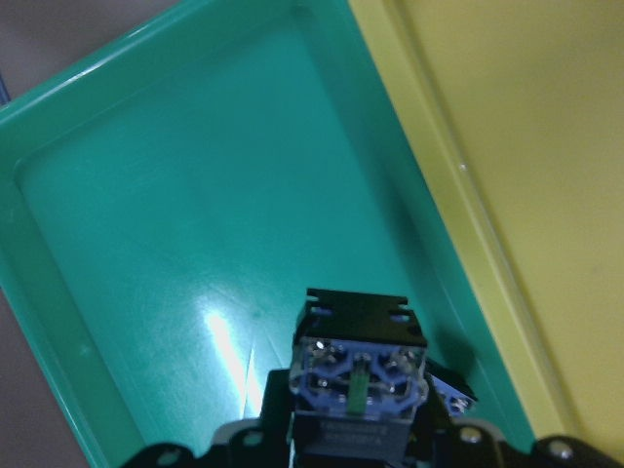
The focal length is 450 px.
### distance point (562,228) and point (505,67)
Use cm.
9.0 cm

### I'm wondering how far point (153,32) is from point (475,367). Use cm.
25.4 cm

### depth from camera for point (505,67)
Use cm.
23.6 cm

